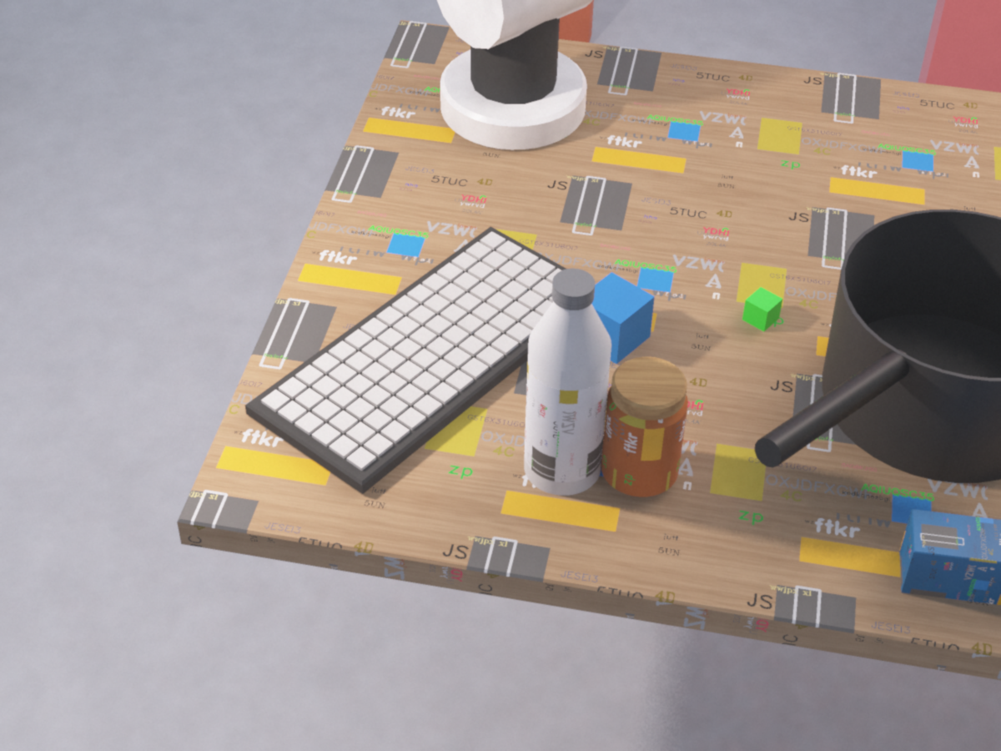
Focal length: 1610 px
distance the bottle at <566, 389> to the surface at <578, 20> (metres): 1.7
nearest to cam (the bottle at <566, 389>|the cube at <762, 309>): bottle
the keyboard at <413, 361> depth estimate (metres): 1.3
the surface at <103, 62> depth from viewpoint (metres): 2.8
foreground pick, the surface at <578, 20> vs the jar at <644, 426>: jar at <644, 426>
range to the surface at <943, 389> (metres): 1.2
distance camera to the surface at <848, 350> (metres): 1.2
